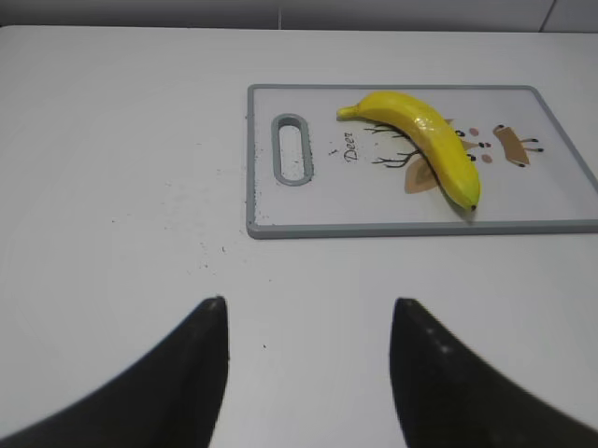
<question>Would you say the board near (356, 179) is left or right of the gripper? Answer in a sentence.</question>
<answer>With respect to the fingers, the board near (356, 179) is located on the right.</answer>
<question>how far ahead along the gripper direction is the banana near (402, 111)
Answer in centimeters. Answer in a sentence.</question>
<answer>The axial distance from the jaws to the banana near (402, 111) is 40cm.</answer>
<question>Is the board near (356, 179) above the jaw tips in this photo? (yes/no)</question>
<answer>Yes.</answer>
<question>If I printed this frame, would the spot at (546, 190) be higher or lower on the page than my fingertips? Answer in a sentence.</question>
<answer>The spot at (546, 190) is higher in the frame.</answer>
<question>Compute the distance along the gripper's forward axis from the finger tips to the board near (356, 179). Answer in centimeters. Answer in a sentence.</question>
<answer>Along the gripper's pointing direction, the board near (356, 179) lies ahead of the fingertips by 35cm.</answer>
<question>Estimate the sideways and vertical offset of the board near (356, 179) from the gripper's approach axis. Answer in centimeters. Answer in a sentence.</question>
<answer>The alignment correction needed for the board near (356, 179) in the gripper's frame is 5cm right and 6cm down.</answer>
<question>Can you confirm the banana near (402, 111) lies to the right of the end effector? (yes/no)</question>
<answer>yes</answer>
